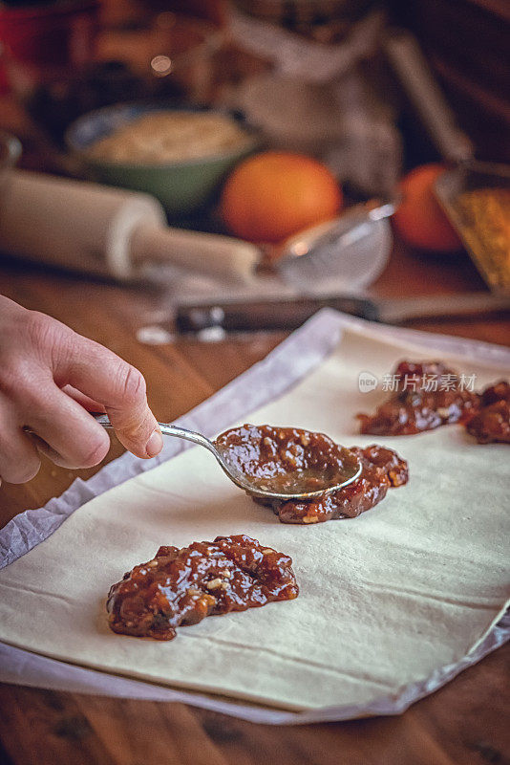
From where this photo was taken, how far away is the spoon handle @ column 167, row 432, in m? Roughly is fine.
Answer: The camera is 0.56 m from the spoon handle @ column 167, row 432.
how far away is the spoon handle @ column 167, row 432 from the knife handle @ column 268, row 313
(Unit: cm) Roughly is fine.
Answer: Close to 21 cm.
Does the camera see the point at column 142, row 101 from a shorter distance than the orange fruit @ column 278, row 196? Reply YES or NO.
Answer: NO.
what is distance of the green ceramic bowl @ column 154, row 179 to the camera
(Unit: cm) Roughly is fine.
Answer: Roughly 86 cm.
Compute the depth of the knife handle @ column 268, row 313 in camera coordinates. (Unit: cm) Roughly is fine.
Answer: Its depth is about 75 cm.
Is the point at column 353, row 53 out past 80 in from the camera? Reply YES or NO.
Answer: NO.
